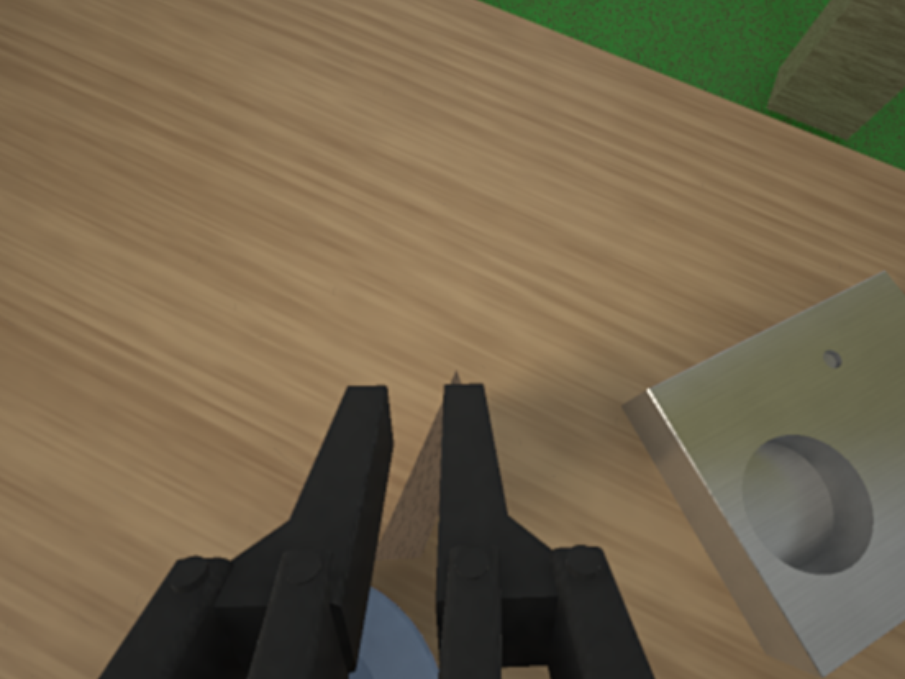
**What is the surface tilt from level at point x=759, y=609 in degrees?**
90°

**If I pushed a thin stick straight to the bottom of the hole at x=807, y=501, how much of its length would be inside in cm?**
2 cm

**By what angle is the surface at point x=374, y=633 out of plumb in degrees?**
57°

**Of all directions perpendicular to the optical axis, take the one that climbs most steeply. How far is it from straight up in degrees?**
70°

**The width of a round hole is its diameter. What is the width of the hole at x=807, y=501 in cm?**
5 cm

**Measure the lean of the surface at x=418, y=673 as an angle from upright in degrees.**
45°

